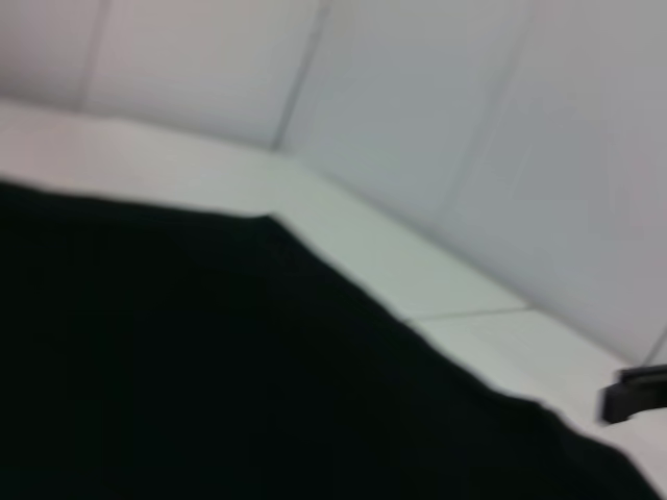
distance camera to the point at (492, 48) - 101.8 cm
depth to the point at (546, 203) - 97.3 cm
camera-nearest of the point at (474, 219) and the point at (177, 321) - the point at (177, 321)
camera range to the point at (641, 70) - 88.4 cm
